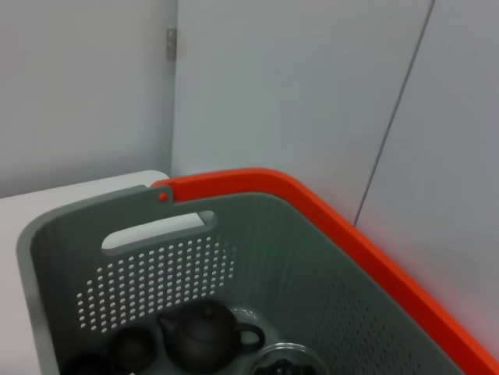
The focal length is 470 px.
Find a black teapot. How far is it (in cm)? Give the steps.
Location: (201, 332)
Endpoints: (167, 352), (238, 321)
Apparent span = √((238 - 167)² + (352 - 321)²) = 77 px
Actual span ≈ 7.7 cm
Distance = focal length × actual span / apparent span = 470 × 7.7 / 77 = 47.0 cm
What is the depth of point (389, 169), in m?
0.40
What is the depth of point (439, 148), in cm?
35.2
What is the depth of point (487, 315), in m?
0.35
